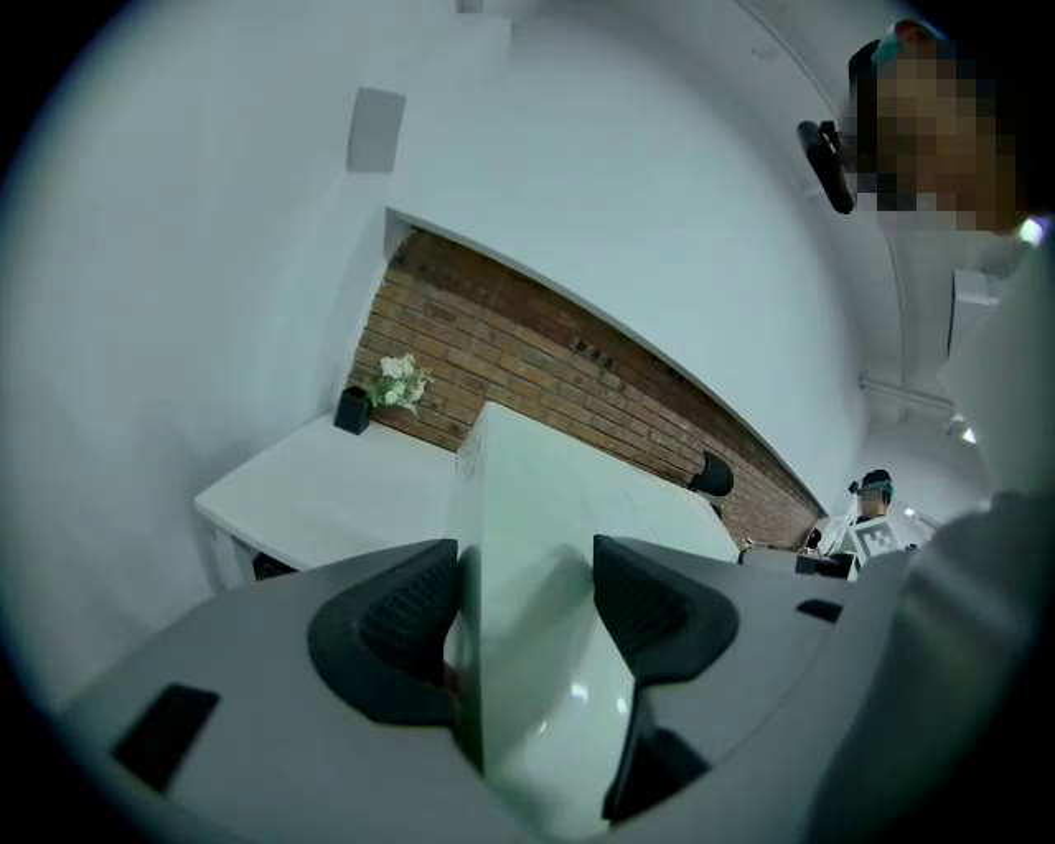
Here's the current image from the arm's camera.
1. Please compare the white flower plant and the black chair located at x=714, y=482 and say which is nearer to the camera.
the white flower plant
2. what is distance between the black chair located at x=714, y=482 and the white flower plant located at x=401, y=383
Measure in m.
1.311 m
